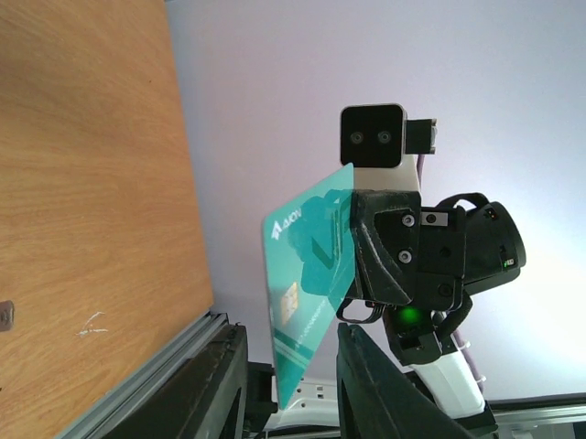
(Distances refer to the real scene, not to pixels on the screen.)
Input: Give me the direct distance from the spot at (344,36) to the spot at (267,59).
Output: 6.6 inches
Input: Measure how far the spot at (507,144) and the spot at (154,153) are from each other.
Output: 26.4 inches
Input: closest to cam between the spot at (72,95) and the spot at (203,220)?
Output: the spot at (72,95)
